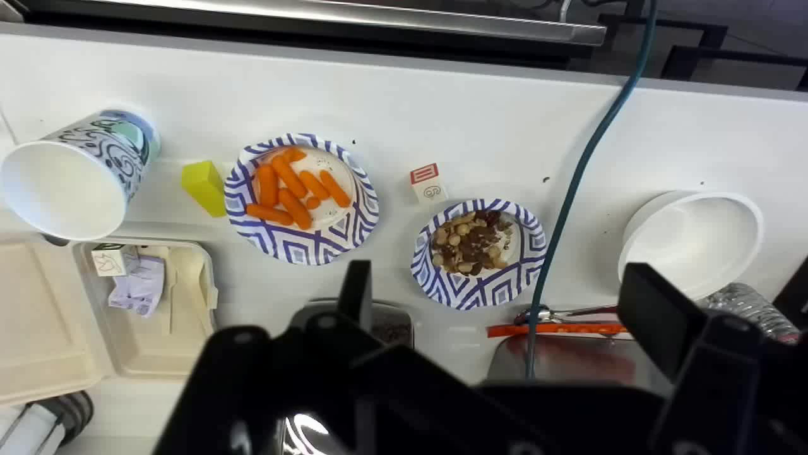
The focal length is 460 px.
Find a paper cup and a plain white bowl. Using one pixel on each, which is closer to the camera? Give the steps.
Paper cup: at (82, 171), depth ≈ 36.1 cm
Plain white bowl: at (697, 244), depth ≈ 55.0 cm
Compare the depths: 36.1 < 55.0
Closer: paper cup
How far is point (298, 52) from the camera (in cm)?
42.5
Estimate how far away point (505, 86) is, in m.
0.440
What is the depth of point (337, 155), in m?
0.434
